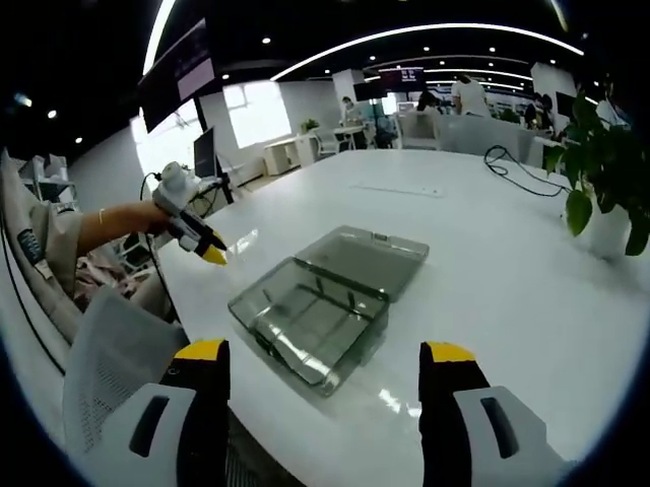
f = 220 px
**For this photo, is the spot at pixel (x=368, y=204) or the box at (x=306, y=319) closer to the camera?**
the box at (x=306, y=319)

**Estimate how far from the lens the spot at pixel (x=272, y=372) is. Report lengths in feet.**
0.7 feet

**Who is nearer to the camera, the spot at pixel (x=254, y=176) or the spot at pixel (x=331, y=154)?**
the spot at pixel (x=331, y=154)

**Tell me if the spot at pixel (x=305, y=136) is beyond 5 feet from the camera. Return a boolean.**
true

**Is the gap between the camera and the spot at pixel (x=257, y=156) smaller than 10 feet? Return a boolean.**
false

